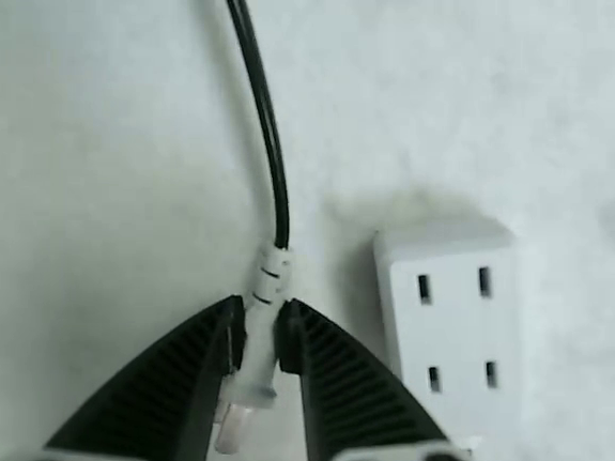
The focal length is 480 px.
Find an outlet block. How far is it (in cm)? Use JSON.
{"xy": [448, 320], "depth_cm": 10.1}
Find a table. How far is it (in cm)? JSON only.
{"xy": [59, 159], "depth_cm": 13.0}
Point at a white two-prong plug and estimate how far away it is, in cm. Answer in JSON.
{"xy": [257, 368], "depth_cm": 12.8}
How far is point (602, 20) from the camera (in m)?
0.10
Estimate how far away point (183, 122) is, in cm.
12.1
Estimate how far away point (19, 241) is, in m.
0.14
